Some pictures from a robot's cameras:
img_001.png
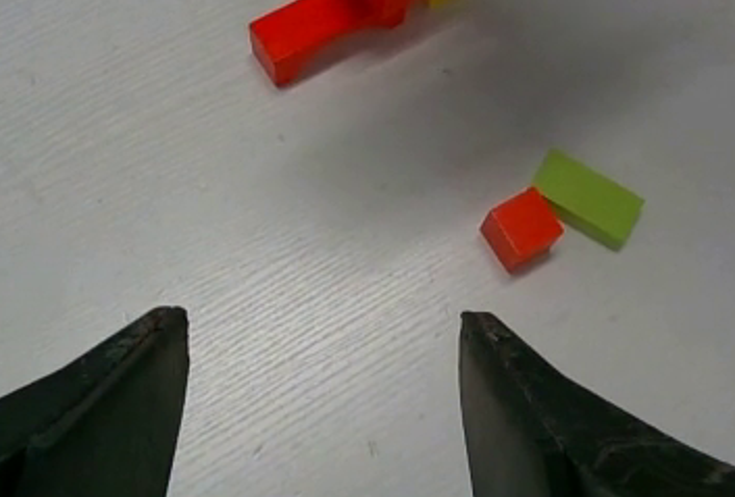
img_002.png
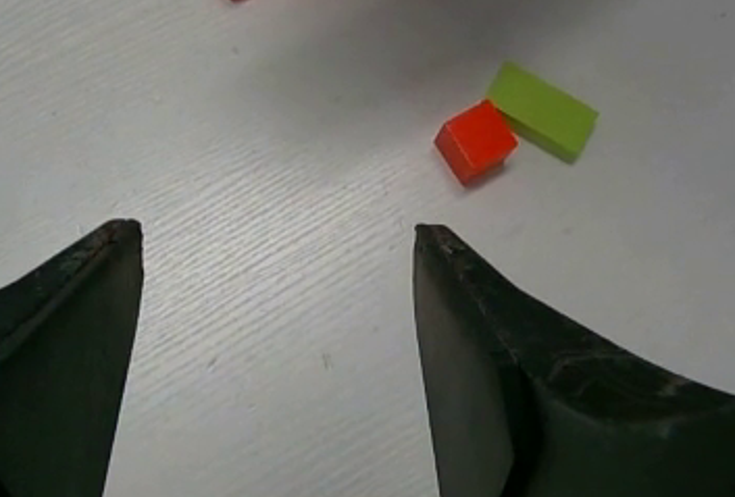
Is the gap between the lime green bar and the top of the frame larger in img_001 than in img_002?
yes
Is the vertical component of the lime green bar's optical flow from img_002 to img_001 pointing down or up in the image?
down
